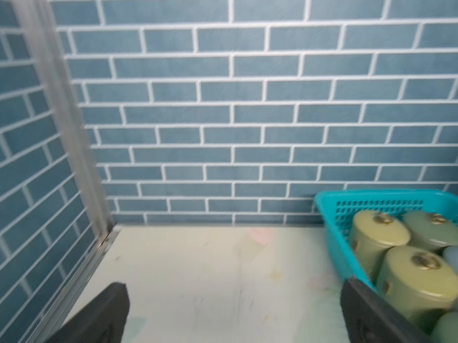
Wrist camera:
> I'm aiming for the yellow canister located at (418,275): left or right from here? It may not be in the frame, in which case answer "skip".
right
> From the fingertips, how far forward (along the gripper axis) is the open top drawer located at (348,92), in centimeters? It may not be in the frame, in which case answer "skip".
skip
